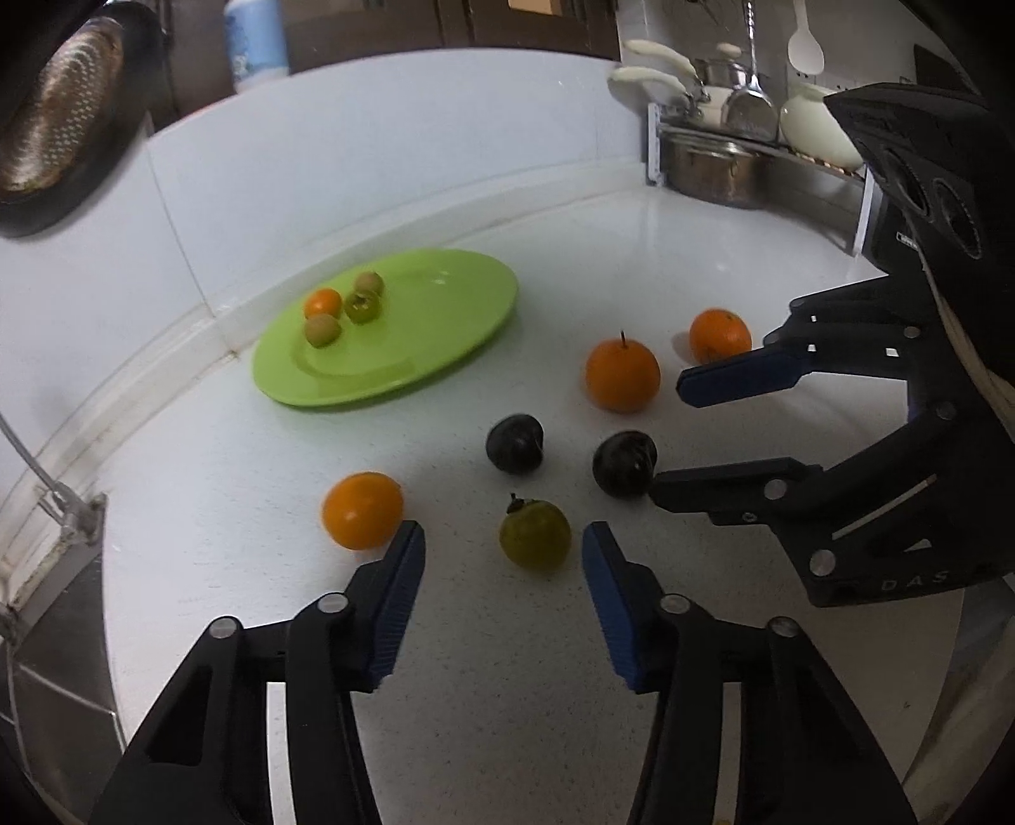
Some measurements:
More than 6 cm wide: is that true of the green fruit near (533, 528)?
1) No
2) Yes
1
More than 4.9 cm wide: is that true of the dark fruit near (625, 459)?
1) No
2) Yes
1
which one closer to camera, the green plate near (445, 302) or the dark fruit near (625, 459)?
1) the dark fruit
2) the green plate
1
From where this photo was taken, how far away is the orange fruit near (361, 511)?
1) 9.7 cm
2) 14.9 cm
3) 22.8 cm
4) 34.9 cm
2
